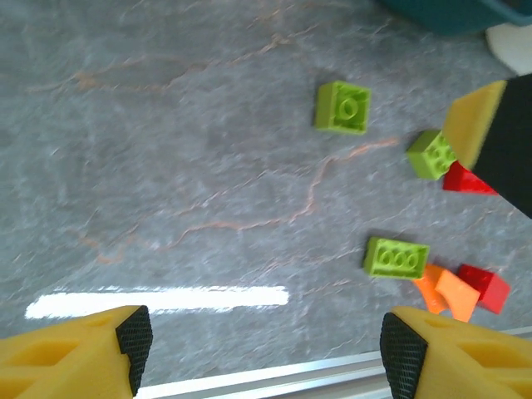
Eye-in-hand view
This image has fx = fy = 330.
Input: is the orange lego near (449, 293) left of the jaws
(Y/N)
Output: N
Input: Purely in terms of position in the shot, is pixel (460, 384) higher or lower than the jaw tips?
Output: lower
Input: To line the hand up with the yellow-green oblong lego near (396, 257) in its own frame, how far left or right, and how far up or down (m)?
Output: right 0.113 meters, down 0.094 meters
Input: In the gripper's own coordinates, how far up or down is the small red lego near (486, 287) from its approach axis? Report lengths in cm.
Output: down 14.0 centimeters
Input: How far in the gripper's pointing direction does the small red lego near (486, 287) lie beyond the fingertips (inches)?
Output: 7.1 inches
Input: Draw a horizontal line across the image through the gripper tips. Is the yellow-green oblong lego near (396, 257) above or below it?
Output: above
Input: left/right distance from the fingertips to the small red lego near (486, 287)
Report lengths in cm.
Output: right 21.3 centimeters
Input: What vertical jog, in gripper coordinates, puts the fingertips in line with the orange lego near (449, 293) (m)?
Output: down 0.127 meters
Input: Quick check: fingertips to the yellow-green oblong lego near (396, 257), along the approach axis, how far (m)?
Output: 0.164 meters
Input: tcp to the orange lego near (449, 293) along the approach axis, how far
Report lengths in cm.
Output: 15.6 centimeters
